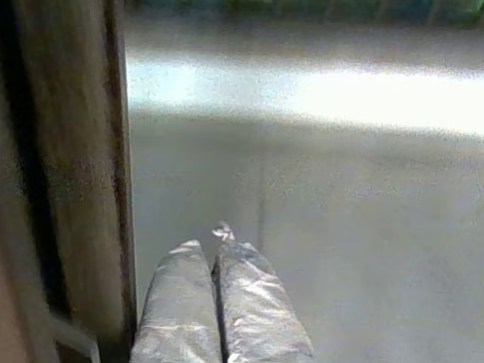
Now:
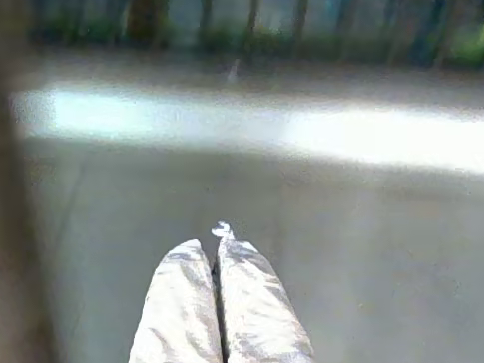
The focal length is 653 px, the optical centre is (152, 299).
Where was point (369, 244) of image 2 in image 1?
[360, 213]
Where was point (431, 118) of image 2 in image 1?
[425, 78]
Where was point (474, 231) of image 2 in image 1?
[470, 198]
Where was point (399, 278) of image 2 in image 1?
[391, 249]
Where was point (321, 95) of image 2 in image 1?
[309, 55]
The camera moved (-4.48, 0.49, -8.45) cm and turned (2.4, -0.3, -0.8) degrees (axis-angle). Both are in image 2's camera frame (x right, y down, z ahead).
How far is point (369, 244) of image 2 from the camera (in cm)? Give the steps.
In image 1: (360, 213)
Lens distortion: small
Corrected for the turn = (360, 213) rotated by (-2.4, 0.3, 0.8) degrees = (364, 243)
Shift in x = 364 - 369 = -5 px, too small to triangulate
Depth by eye ≈ 182.8 cm
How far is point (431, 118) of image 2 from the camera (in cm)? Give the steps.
In image 1: (425, 78)
Lens distortion: small
Corrected for the turn = (425, 78) rotated by (-2.4, 0.3, 0.8) degrees = (428, 111)
Shift in y = 111 - 118 = -7 px, too small to triangulate
Depth by eye ≈ 192.2 cm
